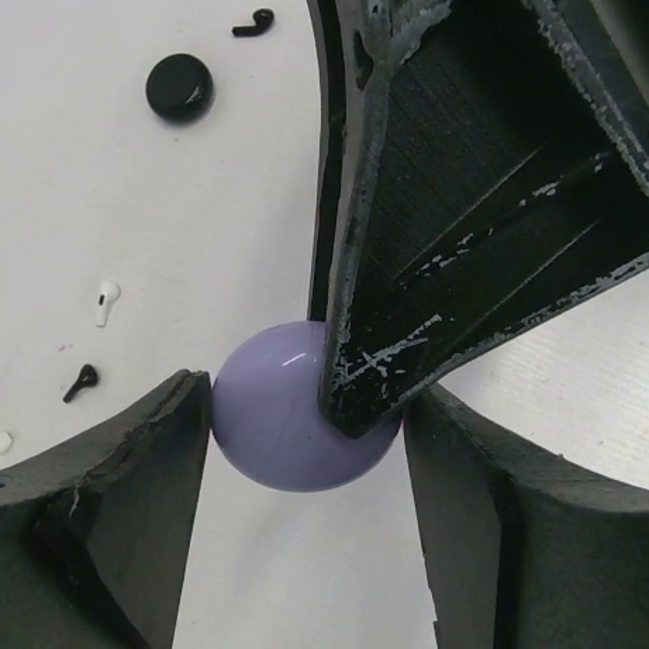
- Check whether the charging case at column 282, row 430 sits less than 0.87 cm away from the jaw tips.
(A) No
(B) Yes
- A
